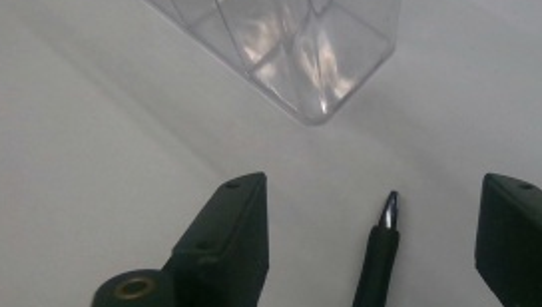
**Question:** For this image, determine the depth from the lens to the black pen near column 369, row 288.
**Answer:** Depth: 15.0 cm.

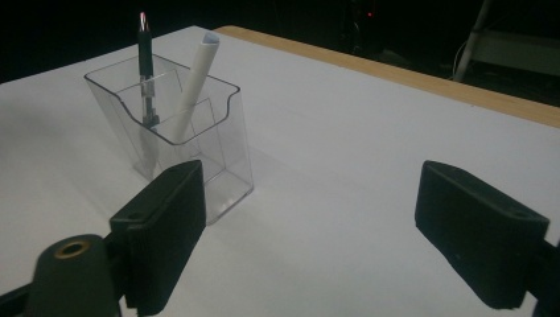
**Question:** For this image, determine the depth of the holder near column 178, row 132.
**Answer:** Depth: 22.6 cm.

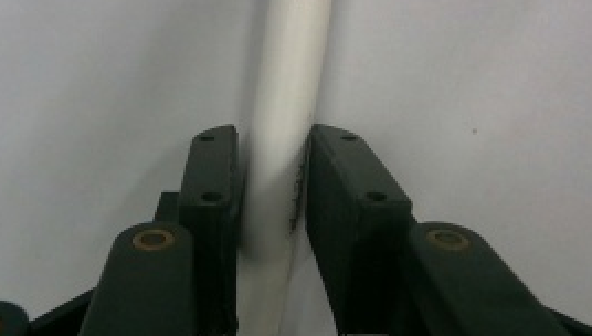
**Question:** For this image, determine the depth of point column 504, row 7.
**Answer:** Depth: 11.2 cm.

